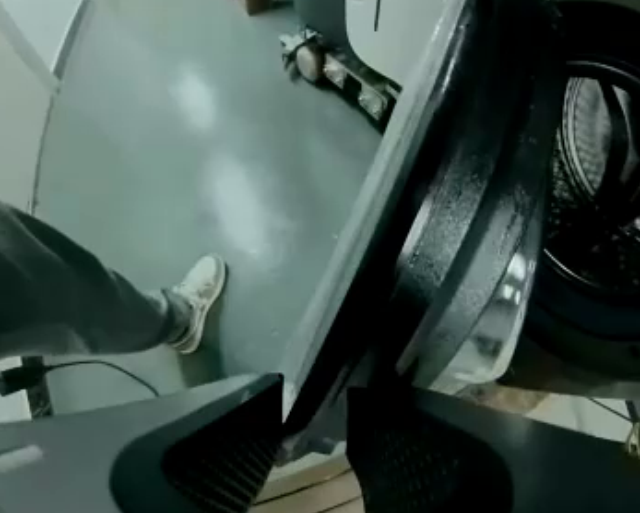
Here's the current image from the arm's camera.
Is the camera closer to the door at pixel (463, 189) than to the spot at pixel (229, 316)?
yes

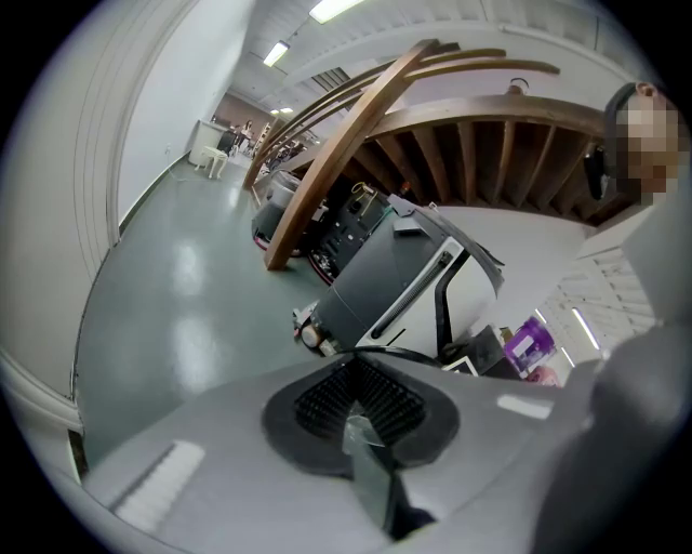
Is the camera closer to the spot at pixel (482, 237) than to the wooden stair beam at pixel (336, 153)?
no

